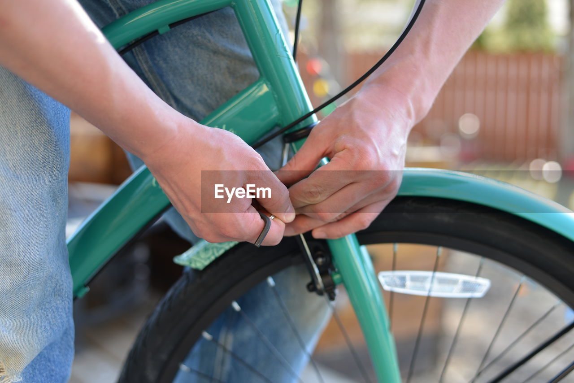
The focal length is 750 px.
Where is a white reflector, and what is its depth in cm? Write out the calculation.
Position in the image: (438, 284)
Opposite edges: (379, 279), (489, 287)
Size in pixels = √((489 - 379)² + (287 - 279)²) = 110 px
Actual size ≈ 9.3 cm
Depth = focal length · actual size / size in pixels = 750 · 9.3 / 110 = 63.4 cm
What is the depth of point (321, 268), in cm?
57.8
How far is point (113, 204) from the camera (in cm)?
60.2
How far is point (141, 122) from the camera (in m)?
0.453
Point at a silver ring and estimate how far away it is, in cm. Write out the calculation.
Position in the image: (264, 229)
Opposite edges: (258, 247), (268, 216)
Size in pixels = √((268 - 258)² + (247 - 216)²) = 33 px
Actual size ≈ 2.1 cm
Depth = focal length · actual size / size in pixels = 750 · 2.1 / 33 = 47.7 cm
